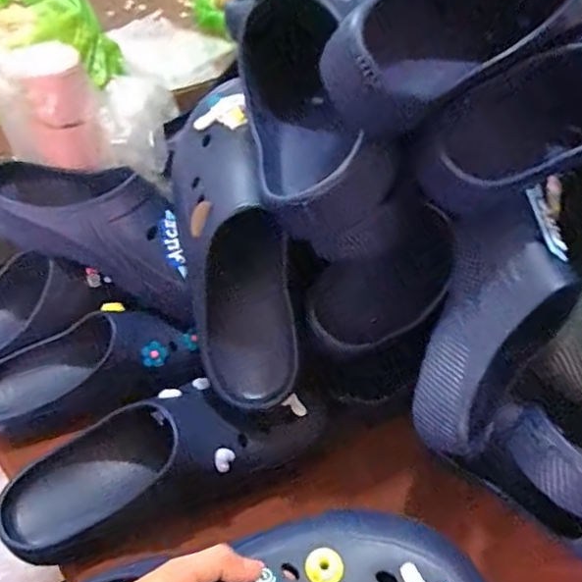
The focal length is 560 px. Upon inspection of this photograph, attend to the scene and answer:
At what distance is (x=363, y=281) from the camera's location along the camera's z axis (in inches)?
18.98

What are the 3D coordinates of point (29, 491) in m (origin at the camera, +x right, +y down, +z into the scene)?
(-0.235, 0.180, 0.485)

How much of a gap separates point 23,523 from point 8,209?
1.000ft

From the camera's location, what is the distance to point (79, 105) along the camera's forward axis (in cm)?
55.5

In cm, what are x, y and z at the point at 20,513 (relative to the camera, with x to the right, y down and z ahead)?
(-23.3, 19.2, 46.3)

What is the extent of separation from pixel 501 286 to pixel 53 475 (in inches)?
16.63

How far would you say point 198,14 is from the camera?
3.390 ft

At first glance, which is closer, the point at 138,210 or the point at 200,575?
the point at 200,575

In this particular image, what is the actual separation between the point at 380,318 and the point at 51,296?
34.5 centimetres

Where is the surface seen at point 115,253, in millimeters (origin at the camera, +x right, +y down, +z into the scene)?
(-177, -37, 550)

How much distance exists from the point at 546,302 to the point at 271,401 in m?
0.234

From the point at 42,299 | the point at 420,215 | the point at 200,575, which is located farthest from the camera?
the point at 42,299

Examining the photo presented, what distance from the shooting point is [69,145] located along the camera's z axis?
60.2 cm

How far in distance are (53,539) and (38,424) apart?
0.127m

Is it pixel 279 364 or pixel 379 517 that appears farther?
pixel 279 364

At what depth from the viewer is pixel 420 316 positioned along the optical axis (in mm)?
493

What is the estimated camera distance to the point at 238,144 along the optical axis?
0.477m

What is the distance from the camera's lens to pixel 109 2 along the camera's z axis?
111.3 cm

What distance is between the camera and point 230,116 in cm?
49.5

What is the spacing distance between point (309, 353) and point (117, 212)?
0.227 m

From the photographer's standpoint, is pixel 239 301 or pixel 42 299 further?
pixel 42 299

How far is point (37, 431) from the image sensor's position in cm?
54.4

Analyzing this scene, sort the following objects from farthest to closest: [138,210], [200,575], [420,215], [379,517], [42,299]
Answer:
[42,299]
[138,210]
[420,215]
[379,517]
[200,575]
